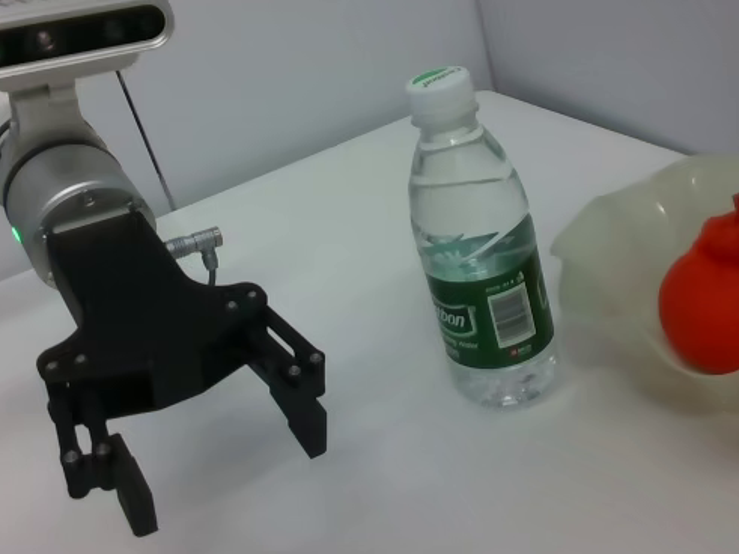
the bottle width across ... 0.060 m.
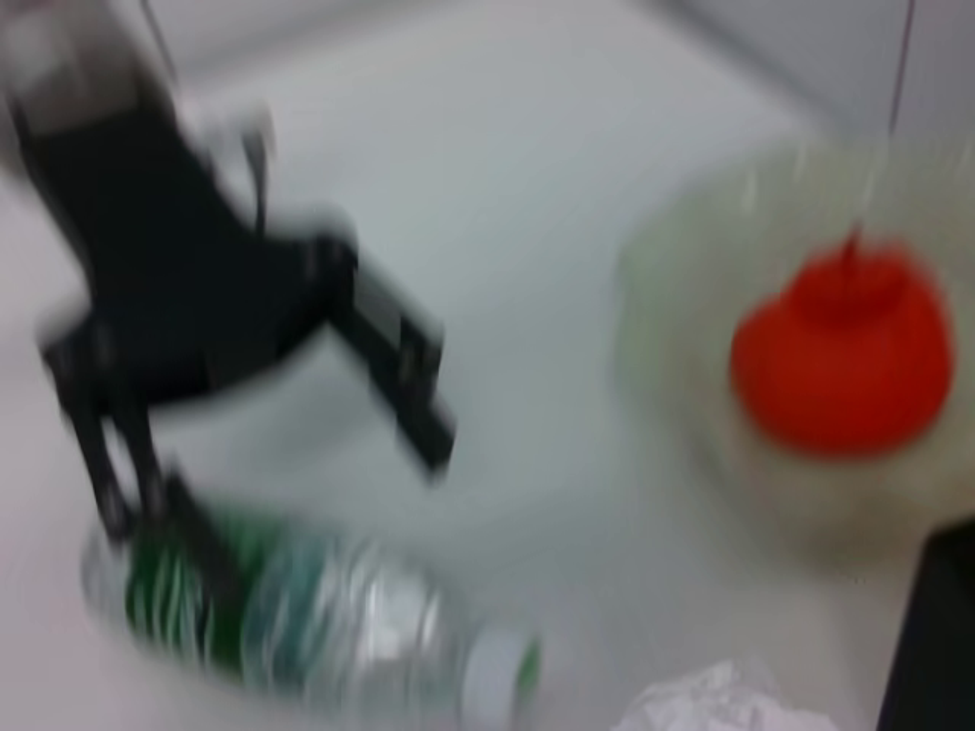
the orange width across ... 0.087 m.
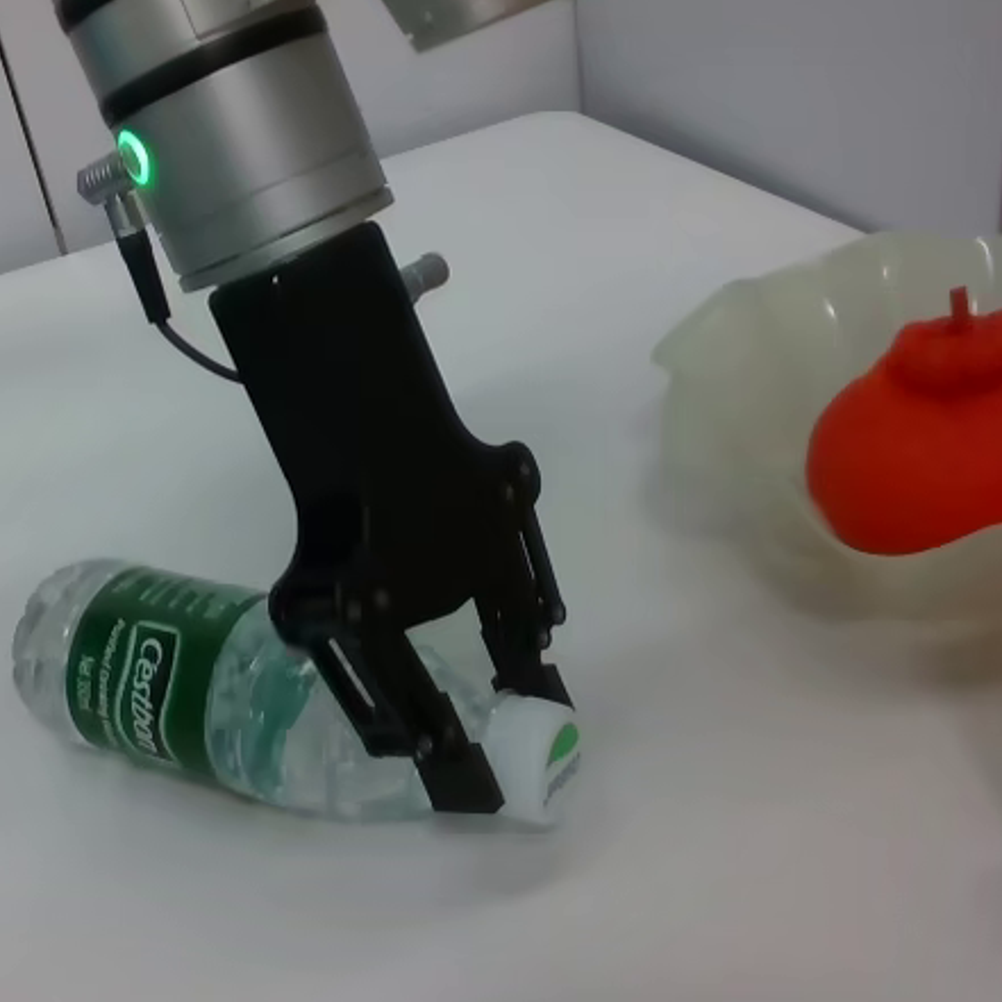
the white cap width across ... 0.024 m.
